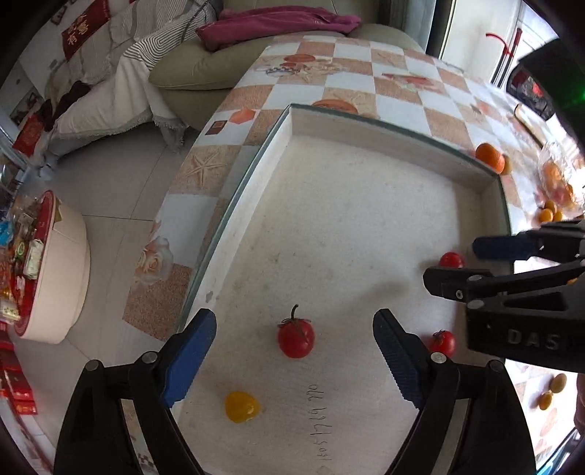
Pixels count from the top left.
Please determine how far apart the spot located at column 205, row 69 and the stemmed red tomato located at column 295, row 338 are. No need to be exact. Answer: Roughly 81 cm.
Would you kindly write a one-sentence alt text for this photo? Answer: Black gripper fingers reach over a shallow white box with a few small red and yellow tomatoes inside, set on a checked tablecloth.
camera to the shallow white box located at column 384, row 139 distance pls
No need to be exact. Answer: Roughly 17 cm from the viewpoint.
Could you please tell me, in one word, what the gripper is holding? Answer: Nothing
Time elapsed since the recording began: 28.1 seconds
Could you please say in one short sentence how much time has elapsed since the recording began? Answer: 28.1 seconds have elapsed since the recording began.
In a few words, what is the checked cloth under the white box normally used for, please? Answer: Covering a table
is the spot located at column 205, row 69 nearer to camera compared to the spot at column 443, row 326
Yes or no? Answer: No
